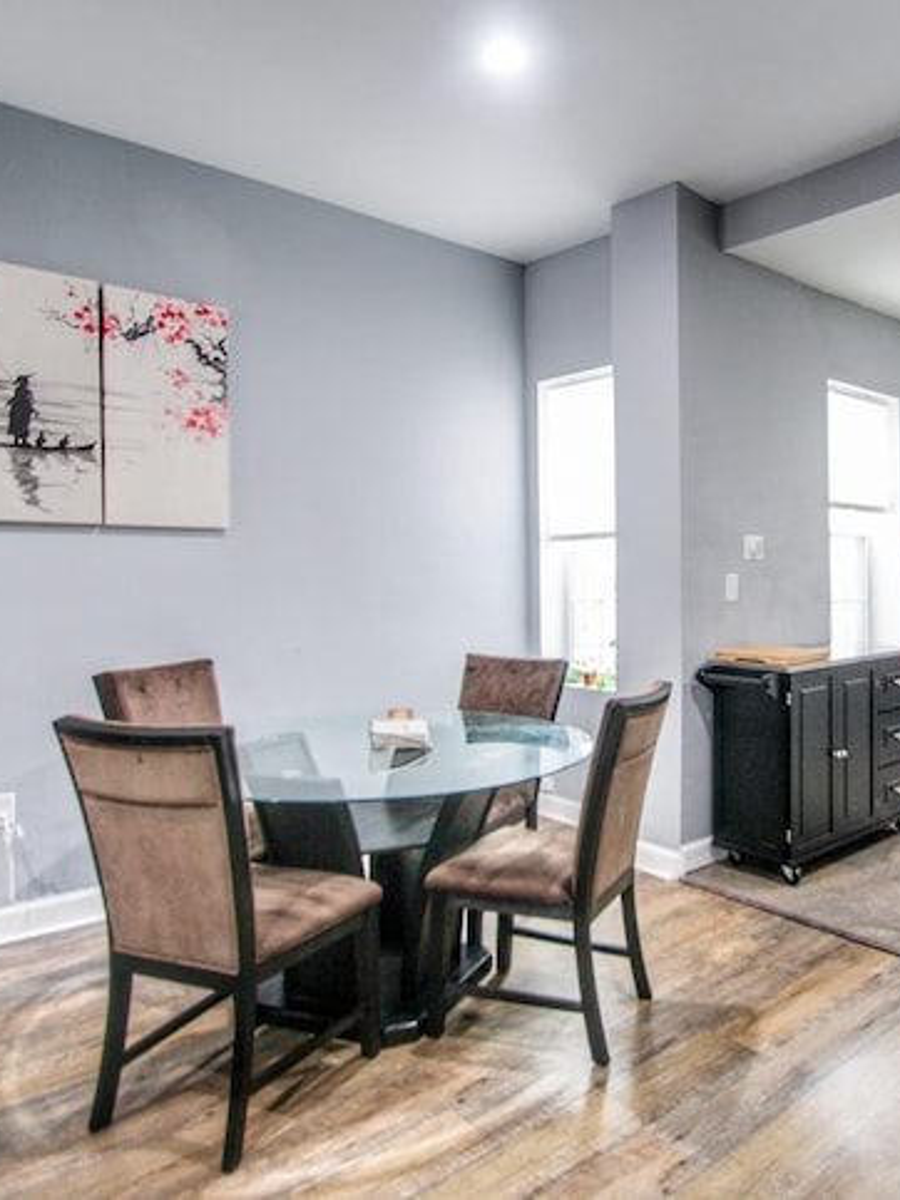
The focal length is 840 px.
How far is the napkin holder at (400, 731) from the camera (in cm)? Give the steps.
Edge pixels: (369, 733), (430, 733)
Actual span ≈ 19.4 cm
Apparent span = 430 - 369 = 61 px
Distance = focal length * actual span / apparent span = 840 * 19.4 / 61 = 267.1 cm
